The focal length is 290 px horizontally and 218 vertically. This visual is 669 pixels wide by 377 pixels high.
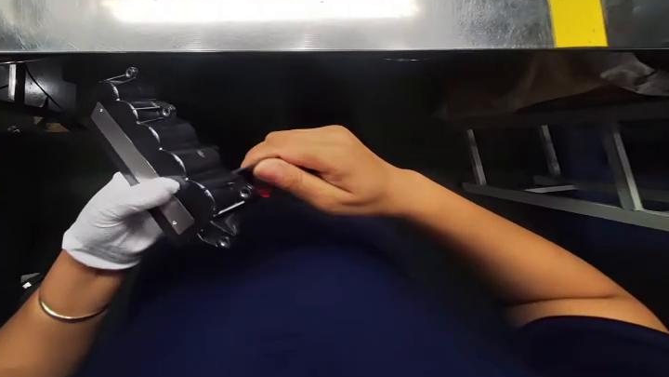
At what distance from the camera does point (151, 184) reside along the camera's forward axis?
175 millimetres

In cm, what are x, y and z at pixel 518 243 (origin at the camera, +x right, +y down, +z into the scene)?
(12.8, 4.6, 29.4)

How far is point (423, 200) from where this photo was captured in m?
0.237

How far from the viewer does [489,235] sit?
11.01 inches

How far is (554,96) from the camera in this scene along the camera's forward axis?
2.481ft

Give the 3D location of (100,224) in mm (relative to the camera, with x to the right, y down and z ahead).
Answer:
(-155, 36, 176)

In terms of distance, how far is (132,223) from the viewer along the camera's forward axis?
206 millimetres

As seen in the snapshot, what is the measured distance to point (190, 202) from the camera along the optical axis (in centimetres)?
17.5

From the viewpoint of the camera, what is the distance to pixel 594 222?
118.6cm

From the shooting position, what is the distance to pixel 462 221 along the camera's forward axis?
26.6cm

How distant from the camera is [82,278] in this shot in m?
0.219
